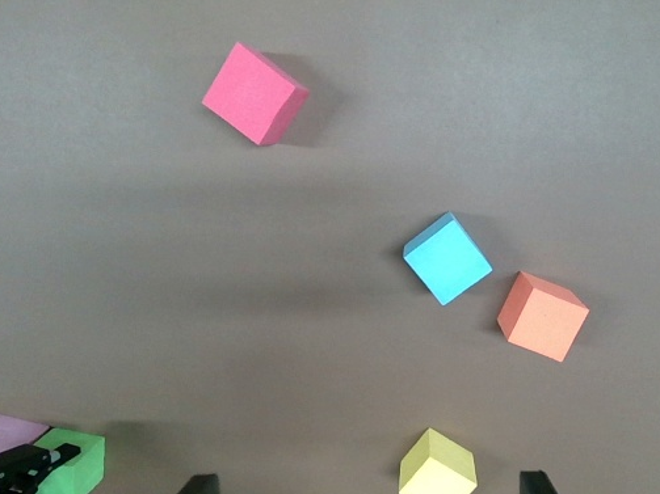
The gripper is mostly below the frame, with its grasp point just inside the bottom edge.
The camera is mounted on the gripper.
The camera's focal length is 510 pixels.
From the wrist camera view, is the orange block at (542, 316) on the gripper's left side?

No.

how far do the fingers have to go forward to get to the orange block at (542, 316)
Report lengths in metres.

Close to 0.317 m.

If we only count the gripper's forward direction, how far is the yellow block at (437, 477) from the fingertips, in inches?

14.2 in ahead.

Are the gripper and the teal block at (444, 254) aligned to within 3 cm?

No.

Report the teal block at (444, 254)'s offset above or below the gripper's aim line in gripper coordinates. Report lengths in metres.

The gripper's vertical error to the teal block at (444, 254), expressed in its own frame, is 0.061 m up.

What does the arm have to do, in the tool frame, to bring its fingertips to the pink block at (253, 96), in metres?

Using the gripper's own axes, the move from the fingertips to the pink block at (253, 96) is 0.115 m to the left, 0.197 m up and 0.292 m forward.

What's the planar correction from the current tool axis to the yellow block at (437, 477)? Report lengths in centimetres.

Move the gripper 5.0 cm to the right and 17.8 cm down.

